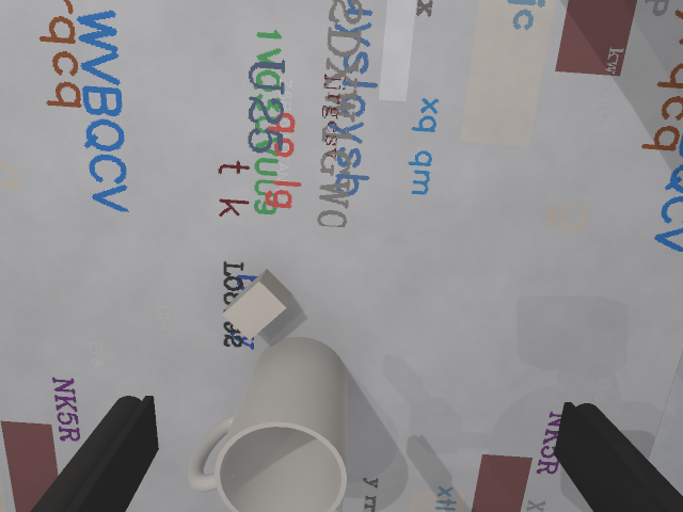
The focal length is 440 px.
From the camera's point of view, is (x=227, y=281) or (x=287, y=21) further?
(x=227, y=281)

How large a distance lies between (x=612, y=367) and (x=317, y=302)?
9.15 inches

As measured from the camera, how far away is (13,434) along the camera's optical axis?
1.181ft

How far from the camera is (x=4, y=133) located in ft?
0.96

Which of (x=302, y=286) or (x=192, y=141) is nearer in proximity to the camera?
(x=192, y=141)

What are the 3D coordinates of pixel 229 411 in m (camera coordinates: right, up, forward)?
(-0.090, -0.125, 0.351)

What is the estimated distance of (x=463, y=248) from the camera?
0.31 meters

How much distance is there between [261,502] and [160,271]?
172 millimetres

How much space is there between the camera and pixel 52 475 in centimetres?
37.1

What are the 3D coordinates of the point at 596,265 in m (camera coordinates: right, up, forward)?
(0.183, -0.007, 0.313)

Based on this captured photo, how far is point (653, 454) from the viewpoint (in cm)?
110.6

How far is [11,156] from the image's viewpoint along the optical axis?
298 mm

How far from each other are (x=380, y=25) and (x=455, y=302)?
195 mm

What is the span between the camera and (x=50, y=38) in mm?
277

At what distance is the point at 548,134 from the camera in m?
0.29

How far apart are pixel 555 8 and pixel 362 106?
0.13m
